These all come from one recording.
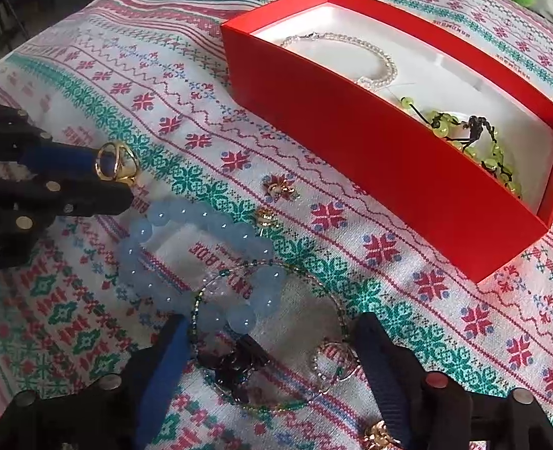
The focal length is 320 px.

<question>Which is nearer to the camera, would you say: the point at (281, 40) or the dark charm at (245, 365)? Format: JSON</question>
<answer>{"value": "dark charm at (245, 365)"}</answer>
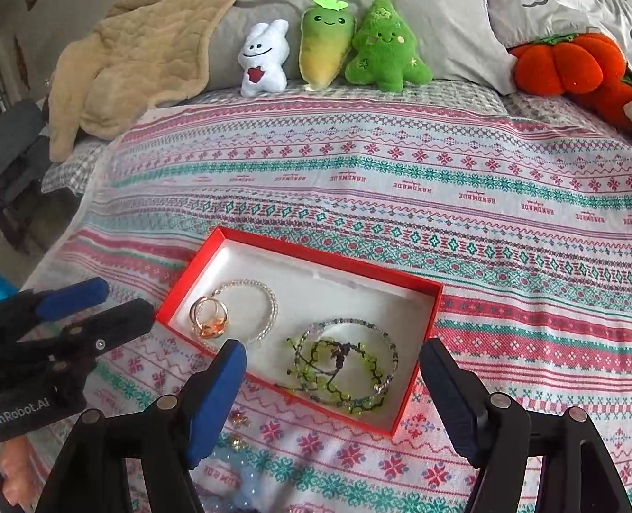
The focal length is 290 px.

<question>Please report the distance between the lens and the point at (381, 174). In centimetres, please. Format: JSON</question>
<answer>{"value_cm": 31.1}</answer>
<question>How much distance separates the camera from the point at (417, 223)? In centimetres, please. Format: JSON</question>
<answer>{"value_cm": 26.9}</answer>
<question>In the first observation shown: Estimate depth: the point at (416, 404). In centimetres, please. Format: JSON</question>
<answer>{"value_cm": 6.5}</answer>
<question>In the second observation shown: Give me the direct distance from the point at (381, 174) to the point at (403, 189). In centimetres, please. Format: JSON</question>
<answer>{"value_cm": 3.1}</answer>
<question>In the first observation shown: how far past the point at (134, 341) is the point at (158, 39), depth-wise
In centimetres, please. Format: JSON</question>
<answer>{"value_cm": 9.7}</answer>
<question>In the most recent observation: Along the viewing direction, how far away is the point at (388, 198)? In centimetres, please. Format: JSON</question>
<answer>{"value_cm": 29.5}</answer>
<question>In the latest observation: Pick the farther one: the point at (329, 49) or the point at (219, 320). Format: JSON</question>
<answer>{"value": "point at (329, 49)"}</answer>
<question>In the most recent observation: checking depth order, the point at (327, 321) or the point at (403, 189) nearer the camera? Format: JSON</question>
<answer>{"value": "point at (327, 321)"}</answer>
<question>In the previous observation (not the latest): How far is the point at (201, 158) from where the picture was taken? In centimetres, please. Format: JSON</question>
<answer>{"value_cm": 16.6}</answer>
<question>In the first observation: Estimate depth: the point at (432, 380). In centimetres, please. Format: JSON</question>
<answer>{"value_cm": 7.1}</answer>
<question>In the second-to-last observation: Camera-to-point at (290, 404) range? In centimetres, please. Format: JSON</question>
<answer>{"value_cm": 10.5}</answer>
